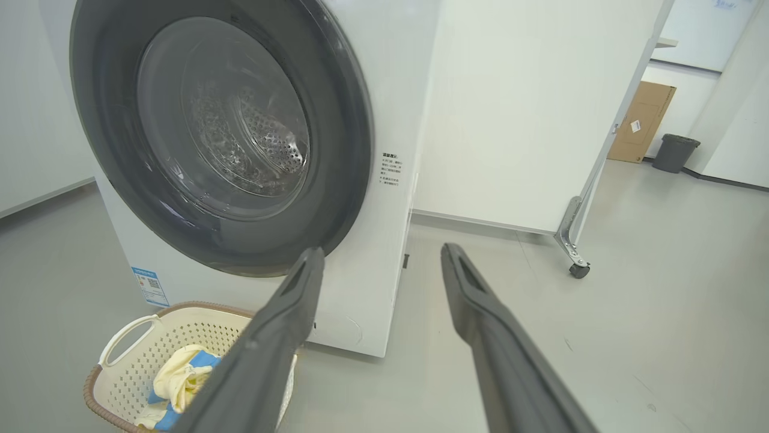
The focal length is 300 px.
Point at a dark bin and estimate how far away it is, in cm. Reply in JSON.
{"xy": [676, 148], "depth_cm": 247.7}
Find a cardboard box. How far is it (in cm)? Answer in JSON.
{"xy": [652, 98], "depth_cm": 240.8}
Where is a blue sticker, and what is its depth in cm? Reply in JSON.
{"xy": [148, 280], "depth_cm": 64.0}
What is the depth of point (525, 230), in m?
1.13
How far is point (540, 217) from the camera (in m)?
1.10
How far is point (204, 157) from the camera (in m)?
0.52
